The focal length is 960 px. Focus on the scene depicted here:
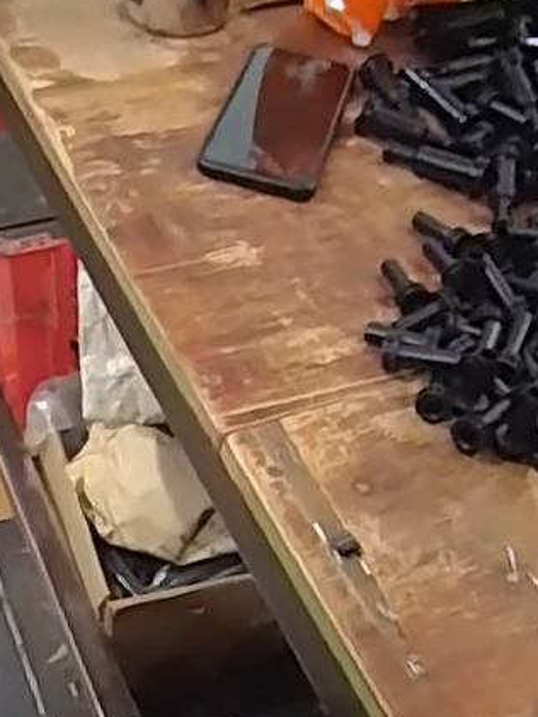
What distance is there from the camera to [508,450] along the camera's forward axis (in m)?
0.469

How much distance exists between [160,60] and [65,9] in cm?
10.0

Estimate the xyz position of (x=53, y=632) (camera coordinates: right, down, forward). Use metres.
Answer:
(-0.254, 0.323, 1.116)

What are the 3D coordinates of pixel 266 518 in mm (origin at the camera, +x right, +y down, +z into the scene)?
(-2, 71, 428)

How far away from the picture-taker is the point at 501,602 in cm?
41.4

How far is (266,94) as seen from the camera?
2.457 feet

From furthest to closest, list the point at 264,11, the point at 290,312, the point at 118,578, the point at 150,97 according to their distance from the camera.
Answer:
the point at 118,578, the point at 264,11, the point at 150,97, the point at 290,312

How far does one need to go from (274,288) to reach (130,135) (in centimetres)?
15.7

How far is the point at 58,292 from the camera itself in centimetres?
96.5

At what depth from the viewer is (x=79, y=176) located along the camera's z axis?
56.7cm

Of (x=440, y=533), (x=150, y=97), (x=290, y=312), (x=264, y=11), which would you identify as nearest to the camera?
(x=440, y=533)

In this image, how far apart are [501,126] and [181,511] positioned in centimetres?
49.8

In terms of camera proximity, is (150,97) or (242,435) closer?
(242,435)

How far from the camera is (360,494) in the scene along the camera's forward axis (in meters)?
0.439

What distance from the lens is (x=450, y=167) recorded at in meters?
0.607

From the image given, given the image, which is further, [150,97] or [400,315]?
[150,97]

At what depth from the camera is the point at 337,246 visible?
21.98 inches

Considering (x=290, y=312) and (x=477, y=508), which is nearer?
(x=477, y=508)

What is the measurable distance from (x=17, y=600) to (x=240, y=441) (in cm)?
78.4

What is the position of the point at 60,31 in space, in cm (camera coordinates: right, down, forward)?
(-15.0, -23.5, 68.6)

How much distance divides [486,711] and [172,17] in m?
0.522

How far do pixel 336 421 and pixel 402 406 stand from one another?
37mm

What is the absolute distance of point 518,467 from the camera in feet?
1.528
